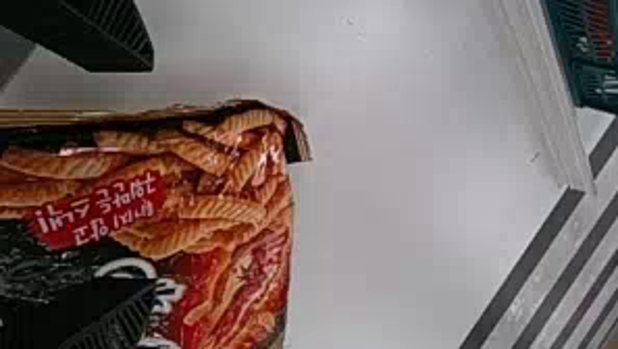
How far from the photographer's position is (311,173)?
0.32 metres

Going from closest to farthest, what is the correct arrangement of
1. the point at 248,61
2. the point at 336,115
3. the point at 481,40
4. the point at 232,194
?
the point at 232,194 → the point at 248,61 → the point at 336,115 → the point at 481,40

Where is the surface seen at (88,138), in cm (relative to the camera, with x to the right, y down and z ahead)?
(-8.6, -1.4, 17.6)

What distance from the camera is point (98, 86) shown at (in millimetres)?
212

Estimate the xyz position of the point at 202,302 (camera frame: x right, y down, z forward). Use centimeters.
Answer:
(-5.5, 6.6, 23.5)

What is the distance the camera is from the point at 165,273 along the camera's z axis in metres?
0.21

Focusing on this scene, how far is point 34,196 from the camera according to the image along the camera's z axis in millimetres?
170

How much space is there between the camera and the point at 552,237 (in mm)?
2855

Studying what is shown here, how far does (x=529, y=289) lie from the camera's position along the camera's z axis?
299.0cm

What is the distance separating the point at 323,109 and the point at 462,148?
0.594 feet

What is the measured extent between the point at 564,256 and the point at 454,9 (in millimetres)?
3369

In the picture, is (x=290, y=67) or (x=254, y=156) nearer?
(x=254, y=156)

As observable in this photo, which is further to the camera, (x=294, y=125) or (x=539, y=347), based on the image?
(x=539, y=347)

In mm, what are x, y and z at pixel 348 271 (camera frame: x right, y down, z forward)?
(34, 83, 386)

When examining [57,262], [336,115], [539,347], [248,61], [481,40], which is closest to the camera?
[57,262]

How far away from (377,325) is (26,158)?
1.203 ft

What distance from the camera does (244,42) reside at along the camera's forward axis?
0.813 ft

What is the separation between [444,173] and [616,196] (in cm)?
367.0

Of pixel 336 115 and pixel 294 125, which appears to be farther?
pixel 336 115

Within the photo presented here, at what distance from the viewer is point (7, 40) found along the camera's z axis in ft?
0.61

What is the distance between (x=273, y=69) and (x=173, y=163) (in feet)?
0.32

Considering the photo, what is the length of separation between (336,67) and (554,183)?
431 mm

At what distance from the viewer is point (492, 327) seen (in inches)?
111.18
